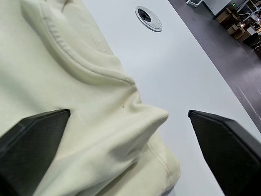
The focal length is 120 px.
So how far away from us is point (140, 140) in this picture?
9.1 cm
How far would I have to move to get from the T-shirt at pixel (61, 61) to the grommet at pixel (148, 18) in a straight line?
19.6 cm
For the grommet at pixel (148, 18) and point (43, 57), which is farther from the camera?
The grommet at pixel (148, 18)
